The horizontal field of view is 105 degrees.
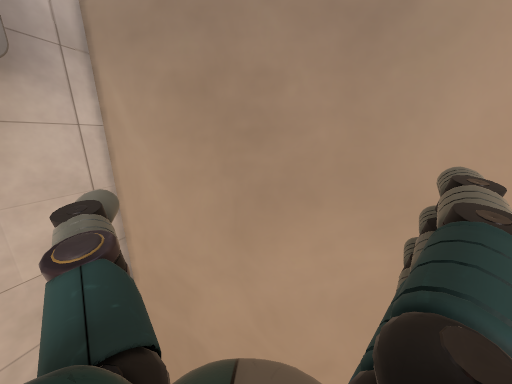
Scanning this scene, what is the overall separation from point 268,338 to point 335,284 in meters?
0.430

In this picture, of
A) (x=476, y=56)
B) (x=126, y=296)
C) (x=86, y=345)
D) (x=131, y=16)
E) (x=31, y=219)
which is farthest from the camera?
(x=31, y=219)

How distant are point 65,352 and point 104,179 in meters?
1.154

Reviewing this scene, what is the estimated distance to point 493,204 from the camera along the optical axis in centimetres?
10.0

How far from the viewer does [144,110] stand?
812mm

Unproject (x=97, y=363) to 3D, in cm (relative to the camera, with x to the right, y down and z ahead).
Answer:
(-5.3, 5.8, 6.6)

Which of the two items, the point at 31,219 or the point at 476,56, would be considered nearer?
the point at 476,56

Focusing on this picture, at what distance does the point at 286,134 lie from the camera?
59.2 cm

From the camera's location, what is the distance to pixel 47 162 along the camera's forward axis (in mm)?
789

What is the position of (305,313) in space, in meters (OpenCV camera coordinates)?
(0.183, 0.450, 0.728)

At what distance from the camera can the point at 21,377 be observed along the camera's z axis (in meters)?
0.799

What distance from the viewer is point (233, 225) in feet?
2.515

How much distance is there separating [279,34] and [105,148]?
94.3 centimetres

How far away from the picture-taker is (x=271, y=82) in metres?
0.573

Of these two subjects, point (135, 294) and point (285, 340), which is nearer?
point (135, 294)

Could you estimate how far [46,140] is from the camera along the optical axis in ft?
2.553

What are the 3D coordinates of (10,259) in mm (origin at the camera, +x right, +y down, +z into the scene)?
(-915, 252, 731)

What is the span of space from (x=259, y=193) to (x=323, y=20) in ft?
1.629

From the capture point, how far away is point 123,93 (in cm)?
83.8

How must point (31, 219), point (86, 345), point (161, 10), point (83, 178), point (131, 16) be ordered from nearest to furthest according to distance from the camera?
1. point (86, 345)
2. point (161, 10)
3. point (131, 16)
4. point (31, 219)
5. point (83, 178)

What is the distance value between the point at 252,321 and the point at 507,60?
1072mm

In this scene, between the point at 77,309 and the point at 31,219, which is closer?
the point at 77,309

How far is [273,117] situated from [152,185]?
25.51 inches
